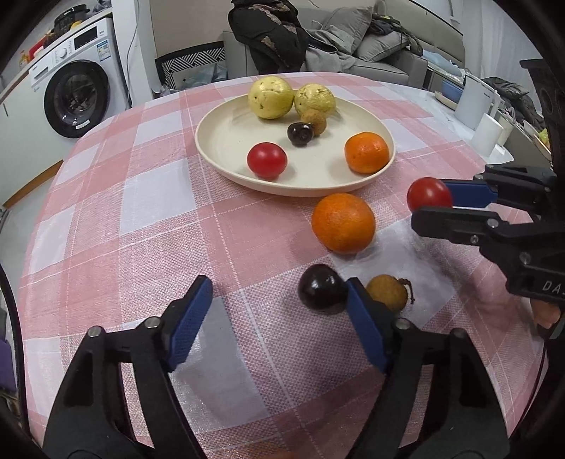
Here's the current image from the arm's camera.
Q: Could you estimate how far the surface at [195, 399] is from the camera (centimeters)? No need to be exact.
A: The depth is 8 cm.
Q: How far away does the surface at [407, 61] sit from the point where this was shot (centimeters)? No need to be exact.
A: The camera is 108 cm from the surface at [407, 61].
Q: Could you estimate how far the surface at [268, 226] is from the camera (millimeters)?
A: Somewhere near 152 mm.
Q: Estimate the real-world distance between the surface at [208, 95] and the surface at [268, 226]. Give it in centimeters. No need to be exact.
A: 30 cm or so.
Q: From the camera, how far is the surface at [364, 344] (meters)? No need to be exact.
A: It's roughly 0.08 m from the lens.
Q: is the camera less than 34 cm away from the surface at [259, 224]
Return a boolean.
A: True
